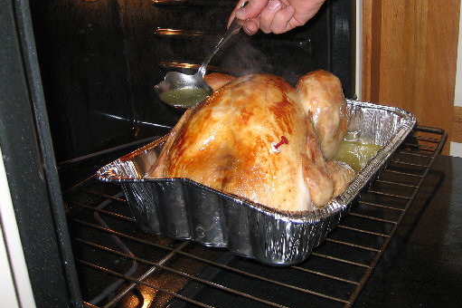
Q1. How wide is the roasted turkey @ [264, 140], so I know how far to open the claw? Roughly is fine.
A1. Around 237 mm across.

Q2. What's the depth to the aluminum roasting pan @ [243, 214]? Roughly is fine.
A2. Roughly 925 mm from the viewpoint.

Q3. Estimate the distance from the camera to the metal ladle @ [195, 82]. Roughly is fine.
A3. Its depth is about 1227 mm.

